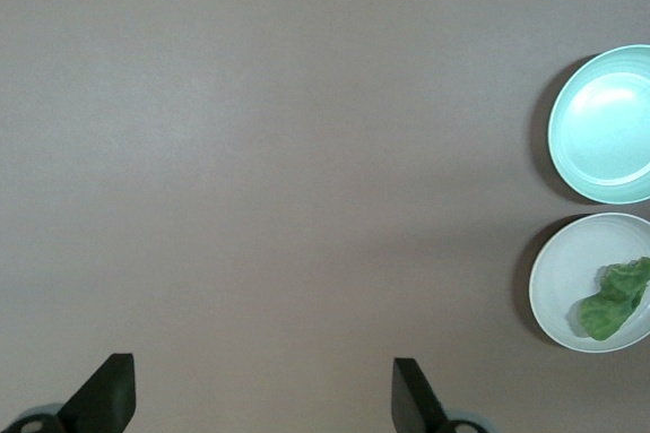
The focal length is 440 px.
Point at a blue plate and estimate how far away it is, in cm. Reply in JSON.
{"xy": [598, 136], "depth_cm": 56.7}
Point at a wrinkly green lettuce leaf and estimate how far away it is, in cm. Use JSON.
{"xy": [603, 311], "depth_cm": 59.6}
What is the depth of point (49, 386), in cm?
66.0
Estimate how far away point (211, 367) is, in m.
0.648
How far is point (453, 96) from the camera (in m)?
0.574
